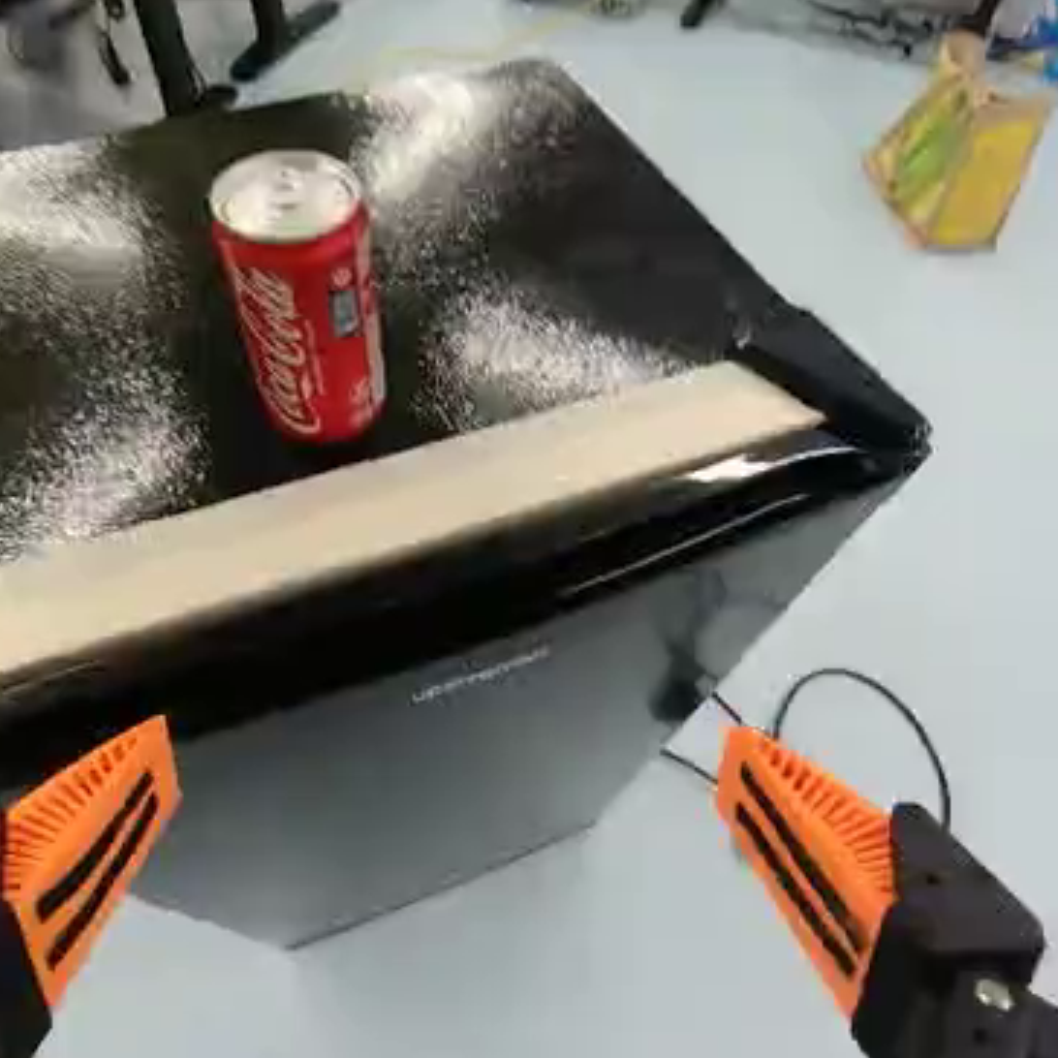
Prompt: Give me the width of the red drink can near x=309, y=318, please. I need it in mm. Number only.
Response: 55

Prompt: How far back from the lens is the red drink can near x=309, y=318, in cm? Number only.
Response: 26.7

